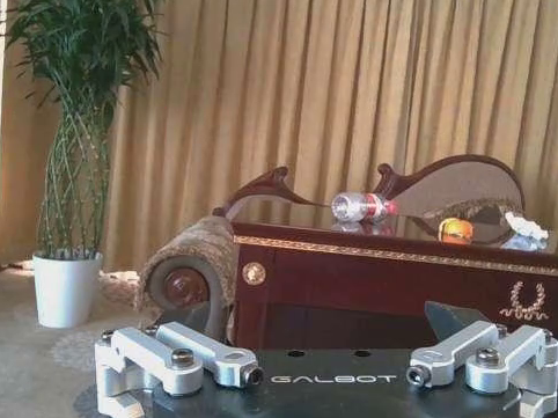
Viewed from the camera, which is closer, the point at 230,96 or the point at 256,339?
the point at 256,339

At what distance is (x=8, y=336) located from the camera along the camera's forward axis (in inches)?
82.80

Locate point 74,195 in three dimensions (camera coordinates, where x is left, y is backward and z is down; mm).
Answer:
(1042, -2354, -72)

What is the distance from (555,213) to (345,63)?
5.652ft

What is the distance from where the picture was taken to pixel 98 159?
89.71 inches

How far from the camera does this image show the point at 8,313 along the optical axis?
2.366 m

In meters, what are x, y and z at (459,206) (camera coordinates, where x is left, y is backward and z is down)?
(-0.889, -2.203, -0.012)

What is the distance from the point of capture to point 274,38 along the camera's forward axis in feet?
9.427

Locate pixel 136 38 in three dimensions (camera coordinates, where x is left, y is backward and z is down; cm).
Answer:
(70.1, -224.5, -83.8)

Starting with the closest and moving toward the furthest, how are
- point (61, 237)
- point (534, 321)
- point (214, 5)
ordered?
1. point (534, 321)
2. point (61, 237)
3. point (214, 5)

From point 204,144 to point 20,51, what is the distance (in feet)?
4.010

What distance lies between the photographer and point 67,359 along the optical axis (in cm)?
194.5

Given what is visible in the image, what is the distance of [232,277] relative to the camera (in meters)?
1.601

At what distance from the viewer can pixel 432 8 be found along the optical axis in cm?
288.3

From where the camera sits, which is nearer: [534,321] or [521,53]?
[534,321]

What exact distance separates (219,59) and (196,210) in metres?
0.973

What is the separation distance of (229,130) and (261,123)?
0.206 m

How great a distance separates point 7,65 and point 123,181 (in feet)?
3.238

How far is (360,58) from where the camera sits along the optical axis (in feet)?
9.491

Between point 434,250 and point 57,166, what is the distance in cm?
193.3

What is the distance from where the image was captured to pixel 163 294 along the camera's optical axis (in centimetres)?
157.8

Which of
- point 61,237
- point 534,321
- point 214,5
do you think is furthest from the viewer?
point 214,5

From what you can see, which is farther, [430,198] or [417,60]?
[417,60]
